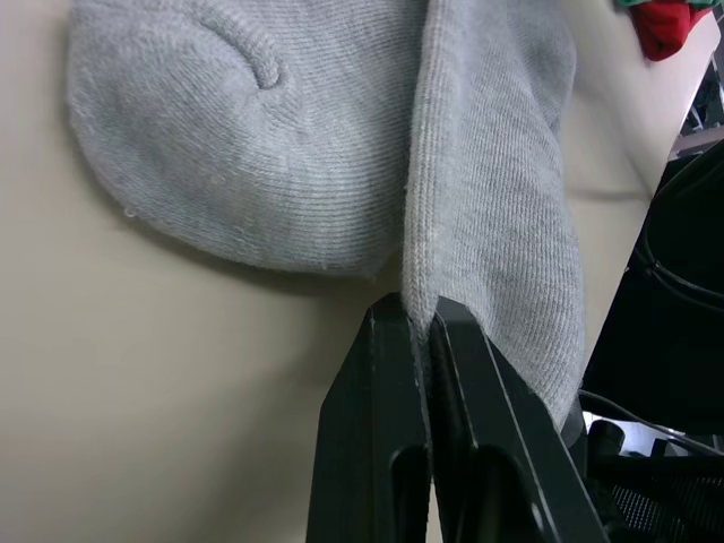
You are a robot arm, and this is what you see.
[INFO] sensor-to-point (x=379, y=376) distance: 65 millimeters
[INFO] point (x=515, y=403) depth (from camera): 64 millimeters
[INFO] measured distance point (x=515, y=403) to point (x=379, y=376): 20 millimeters
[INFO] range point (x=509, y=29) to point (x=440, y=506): 139 millimeters
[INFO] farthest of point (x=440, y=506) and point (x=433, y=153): point (x=433, y=153)
